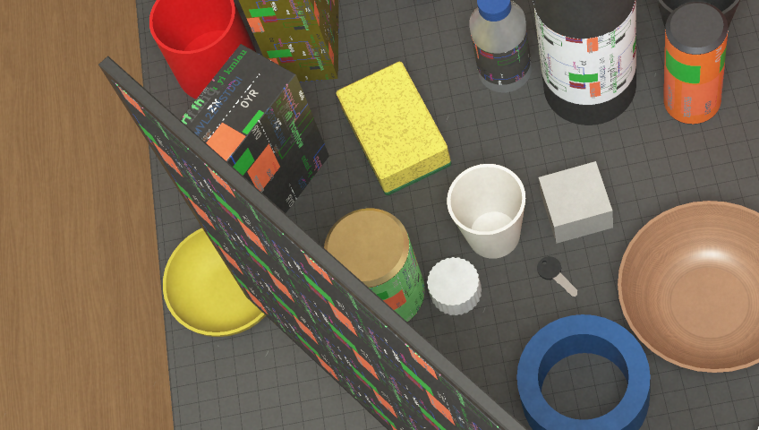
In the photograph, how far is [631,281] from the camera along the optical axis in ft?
4.292

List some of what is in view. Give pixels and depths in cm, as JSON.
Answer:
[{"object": "box", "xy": [260, 125], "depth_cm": 129.5}, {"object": "block", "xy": [575, 202], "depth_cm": 134.1}]

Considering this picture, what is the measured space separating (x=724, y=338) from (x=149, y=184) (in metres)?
1.389

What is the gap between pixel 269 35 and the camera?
1.405m

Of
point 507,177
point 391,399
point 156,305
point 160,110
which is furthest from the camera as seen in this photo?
point 156,305

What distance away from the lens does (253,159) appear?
1.314 metres

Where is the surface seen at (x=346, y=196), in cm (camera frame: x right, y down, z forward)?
(-3.1, -1.7, 142.1)

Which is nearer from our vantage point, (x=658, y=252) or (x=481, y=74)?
(x=658, y=252)

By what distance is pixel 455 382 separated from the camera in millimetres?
782

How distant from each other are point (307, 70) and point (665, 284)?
15.97 inches

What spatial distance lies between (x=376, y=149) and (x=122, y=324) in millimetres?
1107

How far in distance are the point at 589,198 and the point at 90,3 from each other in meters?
1.552

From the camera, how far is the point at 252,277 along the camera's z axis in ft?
3.607

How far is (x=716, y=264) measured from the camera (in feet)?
4.360

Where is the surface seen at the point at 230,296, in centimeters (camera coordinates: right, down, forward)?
(-13.9, 7.5, 139.2)

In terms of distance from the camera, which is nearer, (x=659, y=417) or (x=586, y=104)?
(x=659, y=417)

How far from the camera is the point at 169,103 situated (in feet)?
4.913

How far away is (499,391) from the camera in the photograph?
131.6 centimetres
